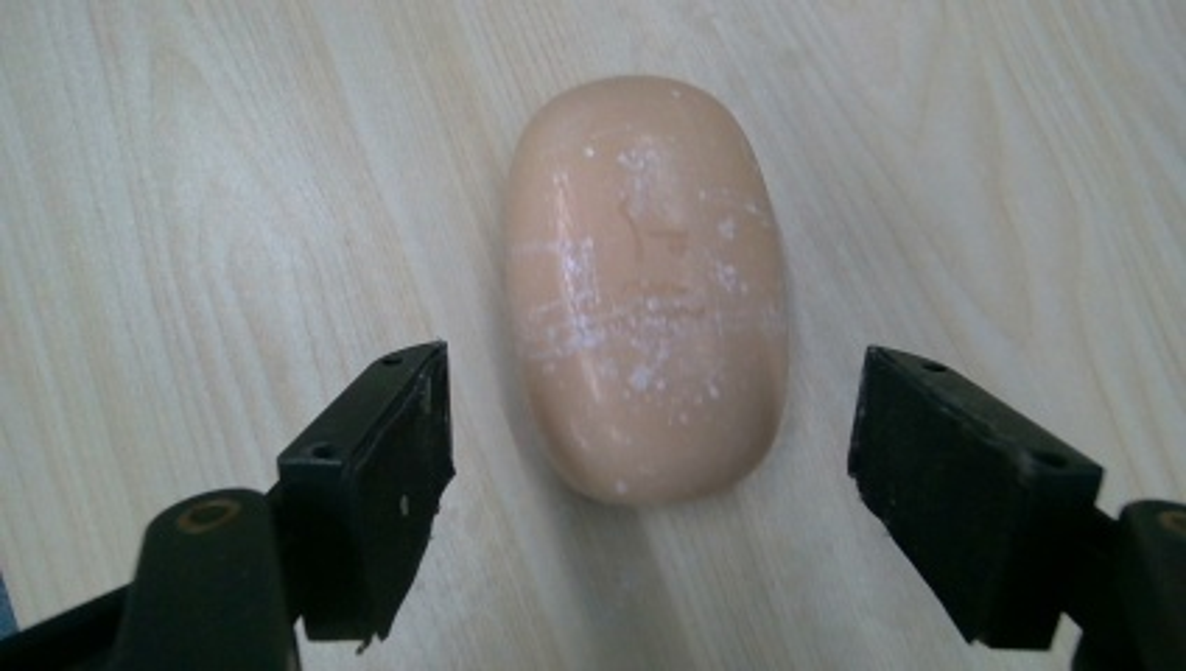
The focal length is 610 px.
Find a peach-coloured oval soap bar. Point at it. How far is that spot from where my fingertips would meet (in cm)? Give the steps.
Where the fingertips would meet: at (640, 370), depth ≈ 11.2 cm
Peach-coloured oval soap bar: at (644, 244), depth ≈ 11.9 cm
Ahead = object depth - fingertip depth = 11.9 - 11.2 = 0.7 cm
Right of the fingertips ≈ 0.1 cm
Down from the fingertips ≈ -2.4 cm
Distance = √(ahead² + right² + down²) = √(0.7² + 0.1² + (-2.4)²) = 2.5 cm
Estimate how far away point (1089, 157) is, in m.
0.153
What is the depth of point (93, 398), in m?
0.138
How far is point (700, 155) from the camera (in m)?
0.123
